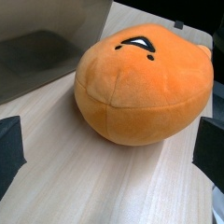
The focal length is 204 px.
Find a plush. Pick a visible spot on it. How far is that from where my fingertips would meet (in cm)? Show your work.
Where the fingertips would meet: pixel (107, 125), depth: about 11.4 cm
Plush: pixel (144, 84), depth: about 14.6 cm
Forward = object depth - fingertip depth = 14.6 - 11.4 = 3.2 cm
Right of the fingertips: about 2.9 cm
Down from the fingertips: about -2.7 cm
Total distance = sqrt(forward^2 + right^2 + down^2) = sqrt(3.2^2 + 2.9^2 + (-2.7)^2) = 5.1 cm
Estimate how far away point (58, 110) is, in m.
0.24
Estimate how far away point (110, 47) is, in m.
0.16
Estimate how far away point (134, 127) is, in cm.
15.7
